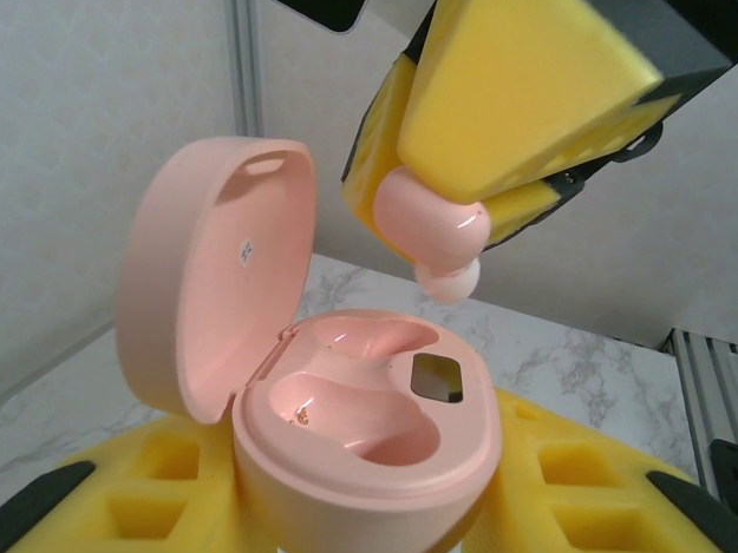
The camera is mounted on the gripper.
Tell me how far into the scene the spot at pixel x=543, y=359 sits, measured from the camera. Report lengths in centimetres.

61.8 cm.

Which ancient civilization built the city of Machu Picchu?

The Inca civilization.

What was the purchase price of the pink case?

The photo cannot show that.

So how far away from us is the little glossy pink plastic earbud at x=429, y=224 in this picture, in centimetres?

About 7.8 cm from the camera.

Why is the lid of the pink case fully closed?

The lid of the pink case is not closed; it is standing open.

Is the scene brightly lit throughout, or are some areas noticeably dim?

Some areas are noticeably dim.

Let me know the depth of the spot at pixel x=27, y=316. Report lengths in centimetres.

I'd say 53.2 cm.

